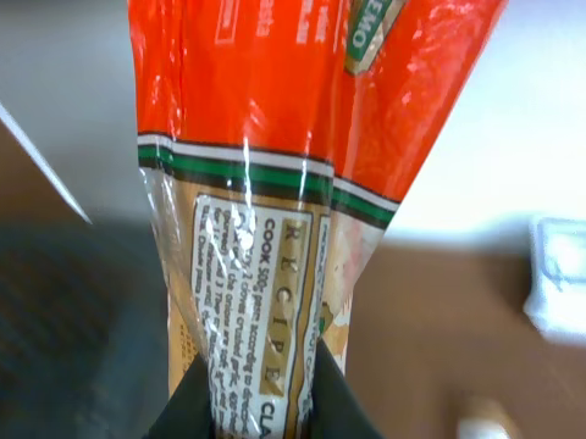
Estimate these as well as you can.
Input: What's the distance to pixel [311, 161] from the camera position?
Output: approximately 65 mm
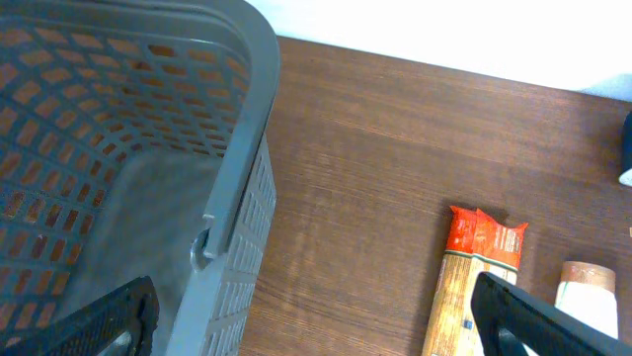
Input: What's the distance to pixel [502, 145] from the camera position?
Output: approximately 474 mm
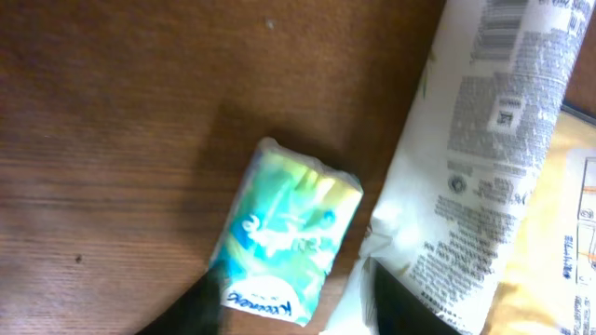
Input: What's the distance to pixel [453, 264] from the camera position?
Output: approximately 116 mm
